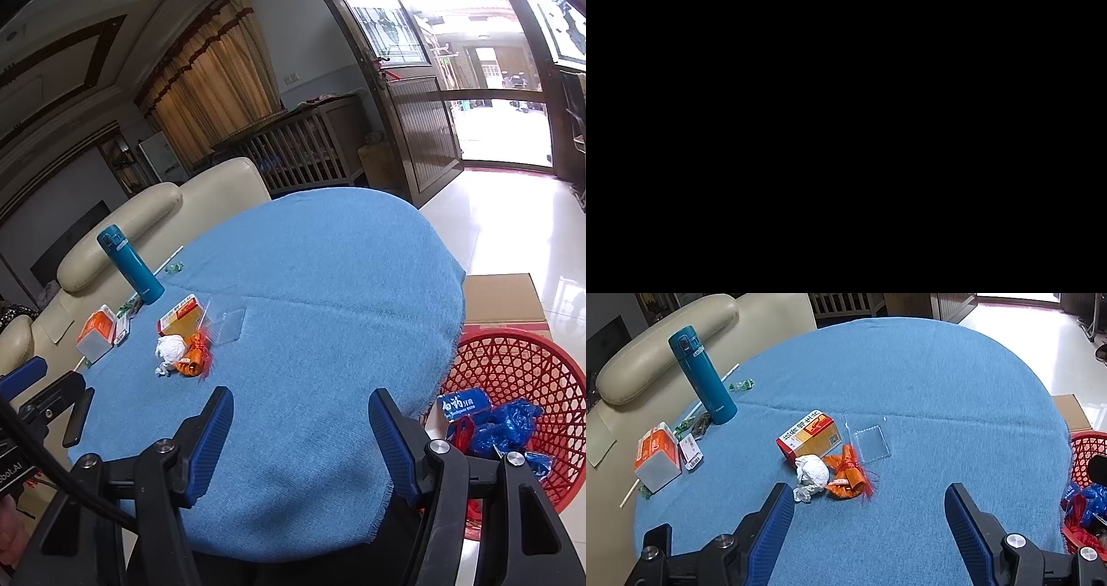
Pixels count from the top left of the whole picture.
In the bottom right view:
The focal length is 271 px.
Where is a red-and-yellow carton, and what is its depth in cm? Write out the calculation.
Pixel: (809, 433)
Opposite edges: (785, 458), (834, 421)
Span in pixels = sqrt((834 - 785)^2 + (458 - 421)^2) = 61 px
True span: about 8.4 cm
Distance = focal length * true span / span in pixels = 271 * 8.4 / 61 = 37.3 cm
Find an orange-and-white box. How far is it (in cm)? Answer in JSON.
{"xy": [656, 455], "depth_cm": 38.8}
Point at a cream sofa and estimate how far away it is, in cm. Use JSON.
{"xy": [701, 322], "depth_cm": 65.2}
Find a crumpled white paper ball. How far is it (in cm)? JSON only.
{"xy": [812, 470], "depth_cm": 31.9}
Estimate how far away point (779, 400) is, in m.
0.55
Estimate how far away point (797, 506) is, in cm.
33.1
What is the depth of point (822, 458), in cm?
35.7
